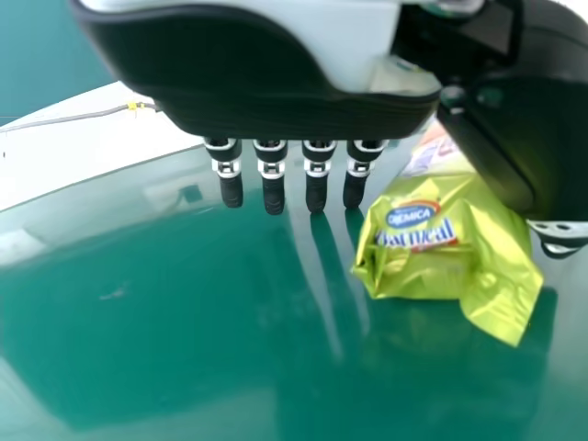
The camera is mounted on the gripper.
(1) Please give distance of the surface at column 411, row 341 from the surface at column 443, row 353.
Solution: 1.2 centimeters
(2) closest to cam between the surface at column 516, row 301 and the surface at column 425, row 375?
Solution: the surface at column 516, row 301
(3) depth from camera for the surface at column 411, row 341
Solution: 11.4 centimeters
(4) Which is the more faraway one, the surface at column 443, row 353 or the surface at column 491, row 250?
Solution: the surface at column 443, row 353
(5) i need the depth for the surface at column 401, row 266
Solution: 11.1 centimeters
(6) Give the depth of the surface at column 466, row 170 relative to the camera.
Solution: 10.0 centimeters
(7) What distance separates the surface at column 491, row 250 from the surface at column 401, row 266?
Solution: 3.2 centimeters
